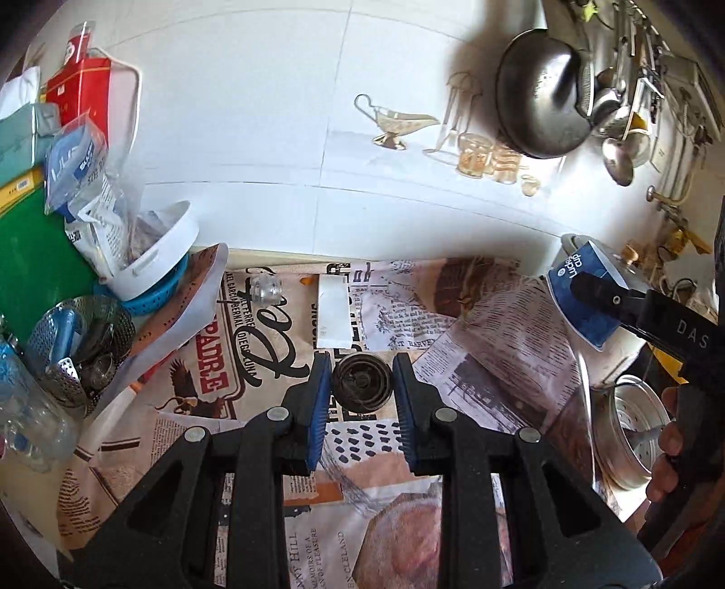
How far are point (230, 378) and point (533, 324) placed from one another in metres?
0.44

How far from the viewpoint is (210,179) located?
0.37 metres

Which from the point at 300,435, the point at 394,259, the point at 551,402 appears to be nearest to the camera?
the point at 300,435

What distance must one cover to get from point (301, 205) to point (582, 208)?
1.929 ft

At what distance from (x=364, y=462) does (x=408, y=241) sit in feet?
1.18

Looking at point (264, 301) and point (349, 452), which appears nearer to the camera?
point (349, 452)

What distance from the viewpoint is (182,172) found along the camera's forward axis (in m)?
0.35

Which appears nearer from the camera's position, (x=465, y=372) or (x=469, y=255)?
(x=465, y=372)

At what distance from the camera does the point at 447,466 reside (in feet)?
0.20

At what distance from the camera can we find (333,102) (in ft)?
1.07

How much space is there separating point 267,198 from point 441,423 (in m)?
0.42

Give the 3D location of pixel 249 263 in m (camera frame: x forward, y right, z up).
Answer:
(0.457, -0.198, 0.049)

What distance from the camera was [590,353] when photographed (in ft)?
1.02

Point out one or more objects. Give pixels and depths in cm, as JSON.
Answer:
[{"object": "small dark bottle", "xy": [361, 382], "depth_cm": 12.3}, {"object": "newspaper-covered counter", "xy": [453, 316], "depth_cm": 48.1}, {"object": "white flat strip", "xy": [334, 312], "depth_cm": 41.5}, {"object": "white tub", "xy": [159, 254], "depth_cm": 28.2}]

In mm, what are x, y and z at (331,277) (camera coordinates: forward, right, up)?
(481, -54, 26)

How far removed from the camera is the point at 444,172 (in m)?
0.41

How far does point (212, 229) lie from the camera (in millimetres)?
425

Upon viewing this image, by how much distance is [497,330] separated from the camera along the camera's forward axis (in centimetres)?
41.2
